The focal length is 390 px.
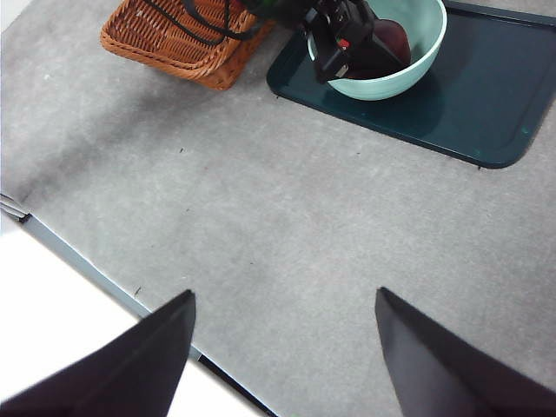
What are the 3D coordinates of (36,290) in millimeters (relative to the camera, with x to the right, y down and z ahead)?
(-266, 89, 421)

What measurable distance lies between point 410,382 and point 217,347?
266 millimetres

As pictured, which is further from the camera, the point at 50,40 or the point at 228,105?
the point at 50,40

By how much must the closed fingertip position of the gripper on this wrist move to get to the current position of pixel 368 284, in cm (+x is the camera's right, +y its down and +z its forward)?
(6.7, 3.3, 19.4)

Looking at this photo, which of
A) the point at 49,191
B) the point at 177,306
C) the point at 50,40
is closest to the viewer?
the point at 177,306

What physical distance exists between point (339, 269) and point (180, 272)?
153mm

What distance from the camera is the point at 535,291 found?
0.280m

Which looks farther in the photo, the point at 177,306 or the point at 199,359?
the point at 199,359

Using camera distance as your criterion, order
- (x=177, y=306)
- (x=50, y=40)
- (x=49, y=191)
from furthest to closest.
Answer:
(x=50, y=40) > (x=49, y=191) > (x=177, y=306)

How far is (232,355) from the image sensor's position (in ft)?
1.075

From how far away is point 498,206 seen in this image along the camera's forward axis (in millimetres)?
312

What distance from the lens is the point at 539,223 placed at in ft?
0.976

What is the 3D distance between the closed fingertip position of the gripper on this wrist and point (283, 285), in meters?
0.219

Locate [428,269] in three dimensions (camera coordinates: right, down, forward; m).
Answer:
(0.113, 0.049, 0.308)

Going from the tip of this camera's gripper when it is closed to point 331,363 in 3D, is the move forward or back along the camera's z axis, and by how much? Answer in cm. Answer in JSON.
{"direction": "forward", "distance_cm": 17.9}

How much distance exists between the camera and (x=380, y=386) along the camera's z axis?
28.6 cm

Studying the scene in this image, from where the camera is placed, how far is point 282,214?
367mm

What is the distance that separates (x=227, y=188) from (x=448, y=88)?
0.761 ft

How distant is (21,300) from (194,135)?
256mm

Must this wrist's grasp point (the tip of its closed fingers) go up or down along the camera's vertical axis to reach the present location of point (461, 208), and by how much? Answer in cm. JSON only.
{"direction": "up", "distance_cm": 2.8}

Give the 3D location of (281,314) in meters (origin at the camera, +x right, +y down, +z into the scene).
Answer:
(-0.003, 0.090, 0.329)

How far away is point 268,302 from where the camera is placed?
33.6 centimetres

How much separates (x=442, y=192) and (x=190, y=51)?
0.350 meters

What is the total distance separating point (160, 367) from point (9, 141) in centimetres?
58.5

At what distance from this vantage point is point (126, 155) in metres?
0.462

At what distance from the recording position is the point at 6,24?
2.244 feet

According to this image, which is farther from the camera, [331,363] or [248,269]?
[248,269]
